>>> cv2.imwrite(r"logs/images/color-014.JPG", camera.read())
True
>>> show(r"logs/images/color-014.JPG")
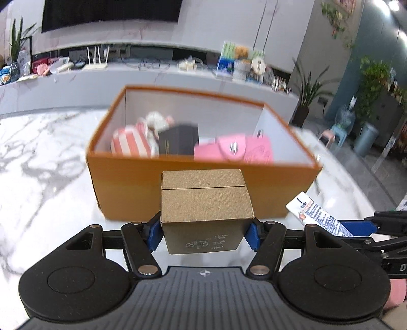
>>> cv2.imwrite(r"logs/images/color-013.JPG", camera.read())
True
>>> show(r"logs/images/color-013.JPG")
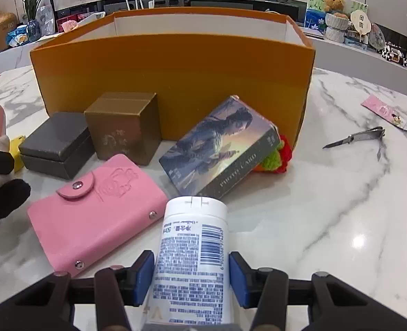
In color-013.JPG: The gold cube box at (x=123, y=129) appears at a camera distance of two hundred twenty millimetres.
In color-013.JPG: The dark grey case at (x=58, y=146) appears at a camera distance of two hundred eighteen millimetres.
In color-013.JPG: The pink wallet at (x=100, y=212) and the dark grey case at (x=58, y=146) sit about ninety-one millimetres from each other.
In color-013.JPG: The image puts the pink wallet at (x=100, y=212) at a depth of one hundred seventy-seven millimetres.
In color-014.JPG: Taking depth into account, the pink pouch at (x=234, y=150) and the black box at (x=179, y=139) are seventy millimetres apart.
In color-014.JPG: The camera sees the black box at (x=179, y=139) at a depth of two hundred forty millimetres.
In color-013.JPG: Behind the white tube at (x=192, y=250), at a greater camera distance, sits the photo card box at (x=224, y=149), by sixty-eight millimetres.
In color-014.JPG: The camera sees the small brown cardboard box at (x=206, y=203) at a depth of one hundred twelve millimetres.
